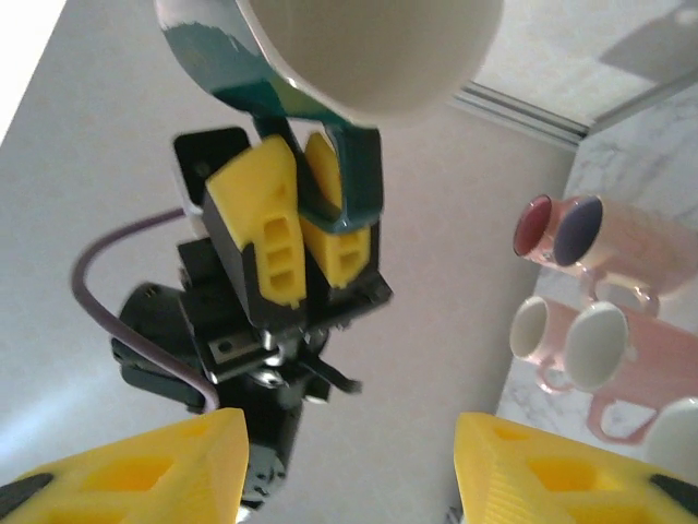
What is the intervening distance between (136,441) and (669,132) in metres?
0.68

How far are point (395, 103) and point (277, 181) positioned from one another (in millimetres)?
58

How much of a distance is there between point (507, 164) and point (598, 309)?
471 mm

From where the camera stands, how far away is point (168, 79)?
73.0cm

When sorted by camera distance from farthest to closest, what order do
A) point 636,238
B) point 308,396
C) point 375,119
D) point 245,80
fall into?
1. point 636,238
2. point 308,396
3. point 245,80
4. point 375,119

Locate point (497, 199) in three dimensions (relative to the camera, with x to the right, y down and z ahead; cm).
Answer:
(27.7, -12.3, 79.5)

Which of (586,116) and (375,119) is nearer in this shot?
(375,119)

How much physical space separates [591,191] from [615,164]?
54 mm

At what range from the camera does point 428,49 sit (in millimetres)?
110

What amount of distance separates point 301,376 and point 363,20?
0.589ft

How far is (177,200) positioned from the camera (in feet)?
2.38

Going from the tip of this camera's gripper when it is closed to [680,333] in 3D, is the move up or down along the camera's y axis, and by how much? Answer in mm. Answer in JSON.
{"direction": "down", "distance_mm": 23}

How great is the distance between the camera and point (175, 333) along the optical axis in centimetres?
25.7

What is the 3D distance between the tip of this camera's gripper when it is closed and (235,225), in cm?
8.7

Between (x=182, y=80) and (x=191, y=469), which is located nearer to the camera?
(x=191, y=469)

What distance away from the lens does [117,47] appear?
72.4 cm

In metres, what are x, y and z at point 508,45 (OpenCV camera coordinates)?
(0.238, -0.328, 0.634)

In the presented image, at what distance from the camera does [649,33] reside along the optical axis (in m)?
0.53

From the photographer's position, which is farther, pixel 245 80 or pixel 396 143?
pixel 396 143

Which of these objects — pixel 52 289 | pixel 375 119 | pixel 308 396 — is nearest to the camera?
pixel 375 119

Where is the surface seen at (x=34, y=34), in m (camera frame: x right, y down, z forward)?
(-0.512, -0.376, 0.694)

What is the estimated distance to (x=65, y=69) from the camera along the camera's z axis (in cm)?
71.3

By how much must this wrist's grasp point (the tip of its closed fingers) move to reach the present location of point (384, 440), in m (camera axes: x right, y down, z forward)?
(0.063, 0.275, 0.670)

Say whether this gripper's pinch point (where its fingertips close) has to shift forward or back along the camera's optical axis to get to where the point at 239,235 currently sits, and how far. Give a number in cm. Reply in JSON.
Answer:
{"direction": "forward", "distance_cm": 5.7}

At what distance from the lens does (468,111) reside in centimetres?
79.4

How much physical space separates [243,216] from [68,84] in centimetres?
76.6

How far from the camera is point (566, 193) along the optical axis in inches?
29.52
